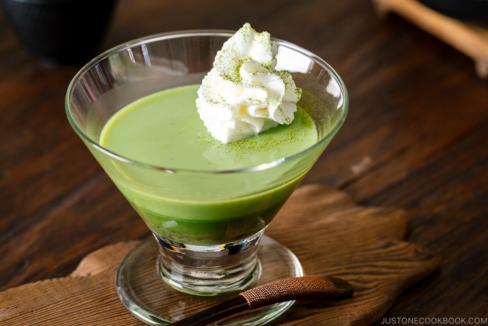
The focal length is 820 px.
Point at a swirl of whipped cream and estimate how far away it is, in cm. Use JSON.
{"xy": [246, 88], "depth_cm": 29.4}
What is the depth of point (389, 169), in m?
0.391
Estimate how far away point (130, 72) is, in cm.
32.2
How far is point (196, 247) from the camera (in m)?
0.304
